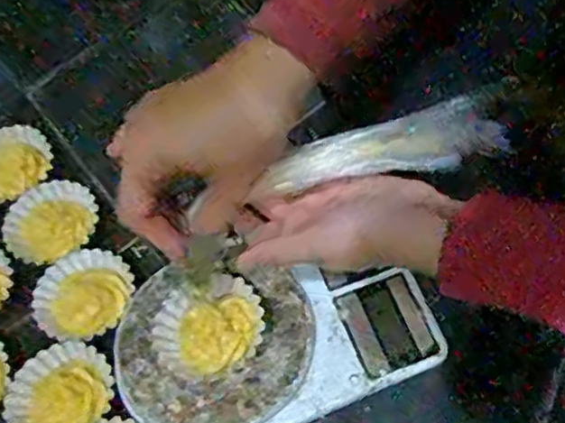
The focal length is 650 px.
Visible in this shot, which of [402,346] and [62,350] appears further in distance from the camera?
[62,350]

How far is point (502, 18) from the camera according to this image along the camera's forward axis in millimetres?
347

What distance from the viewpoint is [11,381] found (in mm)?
489

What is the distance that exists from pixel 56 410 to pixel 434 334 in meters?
0.271

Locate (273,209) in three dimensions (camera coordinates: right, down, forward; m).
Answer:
(-0.005, -0.001, 0.404)

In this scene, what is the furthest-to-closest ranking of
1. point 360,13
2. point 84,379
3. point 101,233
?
point 101,233 > point 84,379 > point 360,13

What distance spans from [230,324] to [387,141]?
0.161 m

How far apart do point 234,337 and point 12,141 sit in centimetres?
29.1

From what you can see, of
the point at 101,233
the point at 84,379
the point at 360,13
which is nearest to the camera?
the point at 360,13

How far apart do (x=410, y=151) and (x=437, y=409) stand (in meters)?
0.183

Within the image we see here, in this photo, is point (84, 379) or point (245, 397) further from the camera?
point (84, 379)

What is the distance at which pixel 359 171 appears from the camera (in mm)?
383

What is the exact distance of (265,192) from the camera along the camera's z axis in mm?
389

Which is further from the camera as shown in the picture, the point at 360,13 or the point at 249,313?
the point at 249,313

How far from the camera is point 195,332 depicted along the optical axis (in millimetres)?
435

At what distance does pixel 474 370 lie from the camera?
43.4cm

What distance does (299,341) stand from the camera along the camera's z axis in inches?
17.65

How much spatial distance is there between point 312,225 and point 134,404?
18.9cm

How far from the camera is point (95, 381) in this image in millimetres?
482

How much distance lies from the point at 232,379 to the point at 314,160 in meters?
0.161

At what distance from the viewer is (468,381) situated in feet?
1.420

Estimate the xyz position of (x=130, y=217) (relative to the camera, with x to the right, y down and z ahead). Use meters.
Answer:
(-0.081, 0.005, 0.374)

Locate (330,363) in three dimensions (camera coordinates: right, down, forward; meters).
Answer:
(0.034, 0.106, 0.447)
